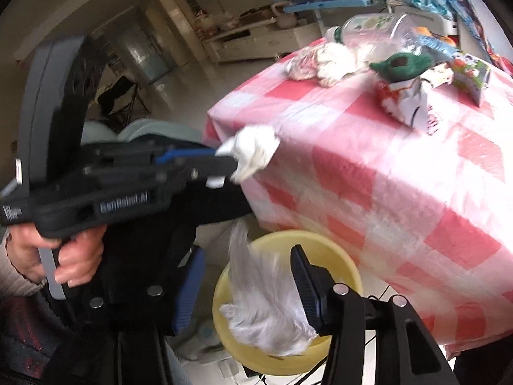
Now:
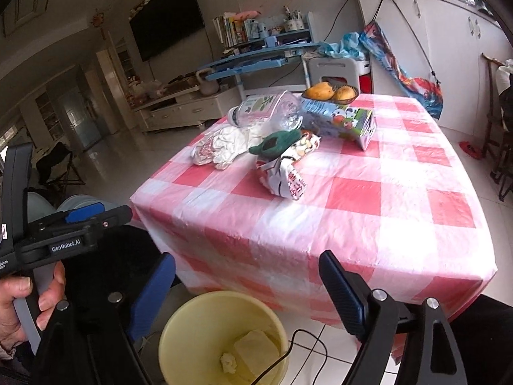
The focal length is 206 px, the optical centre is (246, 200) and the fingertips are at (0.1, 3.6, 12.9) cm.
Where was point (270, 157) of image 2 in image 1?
[396, 79]
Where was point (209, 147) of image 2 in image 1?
[311, 60]
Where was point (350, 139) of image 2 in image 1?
[463, 90]
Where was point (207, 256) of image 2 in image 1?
[299, 187]
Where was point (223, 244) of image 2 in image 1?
[336, 172]
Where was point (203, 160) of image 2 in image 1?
[303, 74]
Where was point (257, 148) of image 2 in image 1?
[381, 65]
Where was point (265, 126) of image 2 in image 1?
[379, 48]
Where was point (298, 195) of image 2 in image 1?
[433, 130]
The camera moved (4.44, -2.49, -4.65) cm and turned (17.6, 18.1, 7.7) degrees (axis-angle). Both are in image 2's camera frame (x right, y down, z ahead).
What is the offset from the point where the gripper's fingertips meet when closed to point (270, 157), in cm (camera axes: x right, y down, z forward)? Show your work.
In image 1: (396, 79)
Lens distortion: too large to triangulate
Depth ≈ 21.3 cm
Right of the camera = (x - centre x) × depth / focal length = (270 - 246) × 21.3 / 206 = 2.5 cm
Down from the camera = (y - centre y) × depth / focal length = (157 - 200) × 21.3 / 206 = -4.4 cm
From the fingertips = (right, down, depth) - fingertips = (2.5, -4.4, 21.3) - (0.1, 3.6, 12.9) = (2.4, -8.0, 8.4) cm
Would the fingertips close on that exact spot? no
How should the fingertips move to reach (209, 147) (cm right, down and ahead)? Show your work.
In image 1: (311, 60)
Lens distortion: too large to triangulate
Depth ≈ 29.9 cm
Right of the camera ≈ -5.7 cm
Down from the camera ≈ -7.9 cm
From the fingertips = (right, down, depth) - fingertips = (-5.7, -7.9, 29.9) - (0.1, 3.6, 12.9) = (-5.8, -11.5, 17.0) cm
Would the fingertips close on that exact spot? no
